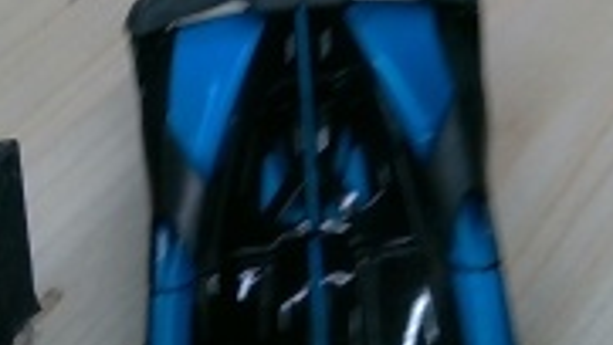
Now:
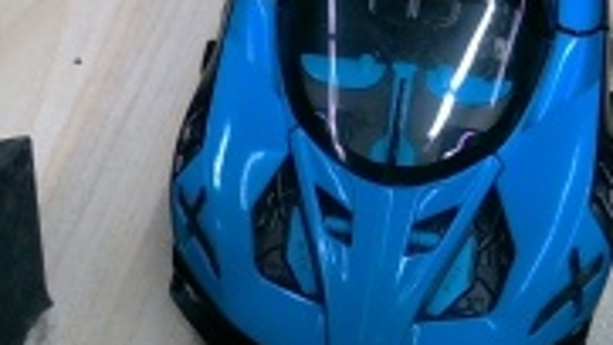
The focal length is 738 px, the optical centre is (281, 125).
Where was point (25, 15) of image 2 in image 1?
out of view
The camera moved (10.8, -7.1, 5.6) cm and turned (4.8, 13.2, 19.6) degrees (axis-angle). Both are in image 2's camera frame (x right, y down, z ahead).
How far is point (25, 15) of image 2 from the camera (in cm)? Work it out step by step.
Match in image 1: out of view, so can't triangulate
Depth by eye ≈ 15.9 cm
